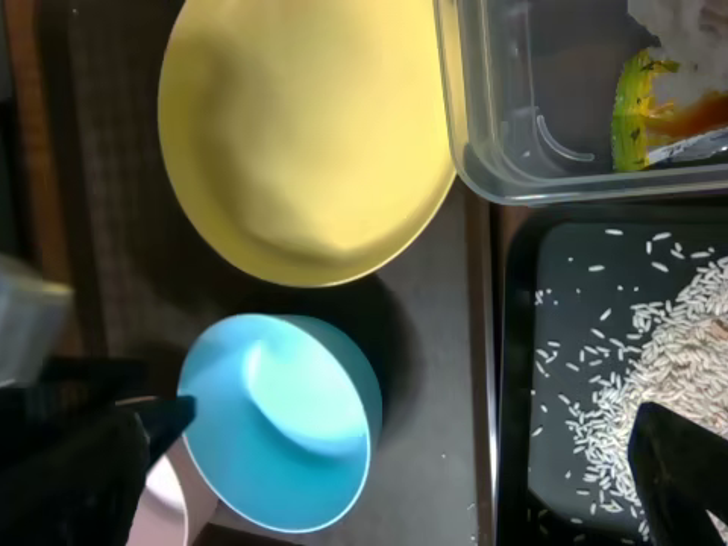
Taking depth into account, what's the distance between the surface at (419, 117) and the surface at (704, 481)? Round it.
Around 21 cm.

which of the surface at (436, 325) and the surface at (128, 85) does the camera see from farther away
The surface at (128, 85).

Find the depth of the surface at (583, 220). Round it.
Around 22 cm.

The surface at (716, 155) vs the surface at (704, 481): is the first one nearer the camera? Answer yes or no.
No.

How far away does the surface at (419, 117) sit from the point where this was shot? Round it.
Around 25 cm.

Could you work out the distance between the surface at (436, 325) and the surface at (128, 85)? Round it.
Around 25 cm.

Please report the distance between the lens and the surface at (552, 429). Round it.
Around 25 cm.

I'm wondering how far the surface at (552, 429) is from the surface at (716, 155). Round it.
Around 14 cm.

